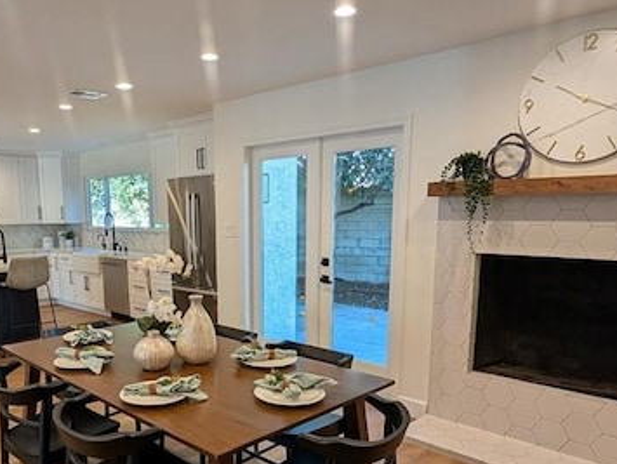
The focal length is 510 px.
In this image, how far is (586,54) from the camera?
10.5 feet

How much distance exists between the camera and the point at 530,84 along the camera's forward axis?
3.34 meters

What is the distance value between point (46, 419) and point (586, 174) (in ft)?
10.1

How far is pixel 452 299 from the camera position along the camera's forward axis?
3574 mm

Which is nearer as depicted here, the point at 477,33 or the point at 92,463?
the point at 92,463

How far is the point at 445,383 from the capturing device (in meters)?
3.61

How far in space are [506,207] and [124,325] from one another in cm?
246

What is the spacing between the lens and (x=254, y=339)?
2.82m

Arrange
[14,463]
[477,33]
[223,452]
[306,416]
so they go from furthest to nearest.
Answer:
1. [477,33]
2. [14,463]
3. [306,416]
4. [223,452]

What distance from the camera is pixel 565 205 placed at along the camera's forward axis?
10.5ft

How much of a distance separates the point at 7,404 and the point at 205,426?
1.01 m

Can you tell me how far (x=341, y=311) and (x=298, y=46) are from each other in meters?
2.04

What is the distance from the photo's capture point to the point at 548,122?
10.8 feet

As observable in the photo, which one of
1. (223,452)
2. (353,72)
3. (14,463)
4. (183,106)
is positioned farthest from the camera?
(183,106)

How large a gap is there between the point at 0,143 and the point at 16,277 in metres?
2.65

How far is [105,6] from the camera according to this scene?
8.41 ft

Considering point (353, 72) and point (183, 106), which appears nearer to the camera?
point (353, 72)

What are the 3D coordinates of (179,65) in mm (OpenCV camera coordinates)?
(-911, -1128, 3629)

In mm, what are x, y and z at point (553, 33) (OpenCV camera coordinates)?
(1314, -1062, 3307)

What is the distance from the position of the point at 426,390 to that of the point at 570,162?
5.52 feet

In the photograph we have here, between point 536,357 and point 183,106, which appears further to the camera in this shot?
point 183,106

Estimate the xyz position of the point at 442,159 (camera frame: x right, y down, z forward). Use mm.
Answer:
(840, -448, 3672)

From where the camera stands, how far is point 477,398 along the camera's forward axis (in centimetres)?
347
